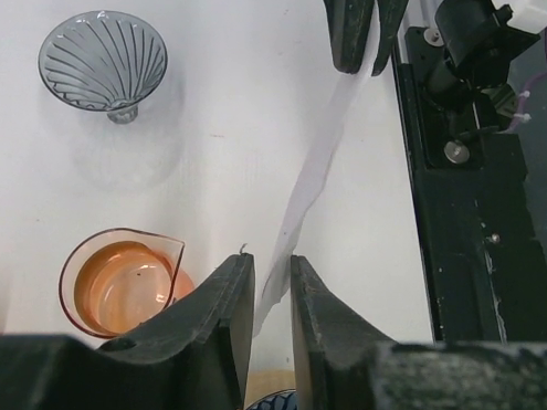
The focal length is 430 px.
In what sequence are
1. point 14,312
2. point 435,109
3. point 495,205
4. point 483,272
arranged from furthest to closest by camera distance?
point 435,109, point 495,205, point 483,272, point 14,312

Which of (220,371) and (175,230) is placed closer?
(220,371)

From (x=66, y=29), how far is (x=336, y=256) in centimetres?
33.0

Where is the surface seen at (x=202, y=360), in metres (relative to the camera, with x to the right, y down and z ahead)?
(-0.011, 0.023, 0.065)

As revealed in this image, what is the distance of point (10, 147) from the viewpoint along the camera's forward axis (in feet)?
1.432

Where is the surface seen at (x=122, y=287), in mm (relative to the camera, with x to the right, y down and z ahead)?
(-136, 75, 390)

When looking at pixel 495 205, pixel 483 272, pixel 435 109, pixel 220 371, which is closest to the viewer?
pixel 220 371

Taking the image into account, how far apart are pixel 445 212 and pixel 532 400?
0.464 m

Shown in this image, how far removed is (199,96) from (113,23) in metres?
0.111

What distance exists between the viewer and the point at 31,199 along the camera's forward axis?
420mm

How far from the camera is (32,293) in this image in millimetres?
389

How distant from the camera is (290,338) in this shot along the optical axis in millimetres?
398

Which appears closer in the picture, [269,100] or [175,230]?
[175,230]

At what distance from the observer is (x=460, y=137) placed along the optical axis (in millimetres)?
495

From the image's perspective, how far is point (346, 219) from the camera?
0.449 metres

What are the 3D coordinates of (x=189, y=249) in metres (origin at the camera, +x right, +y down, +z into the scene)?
(-0.081, 0.043, 0.419)

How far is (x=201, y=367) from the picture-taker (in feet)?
0.209

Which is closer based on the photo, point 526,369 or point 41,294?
point 526,369

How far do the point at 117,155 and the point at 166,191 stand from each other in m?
0.064

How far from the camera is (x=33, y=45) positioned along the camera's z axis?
482mm

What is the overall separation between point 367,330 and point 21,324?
1.281 ft

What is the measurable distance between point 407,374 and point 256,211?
0.409 metres

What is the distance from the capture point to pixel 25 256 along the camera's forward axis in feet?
1.311
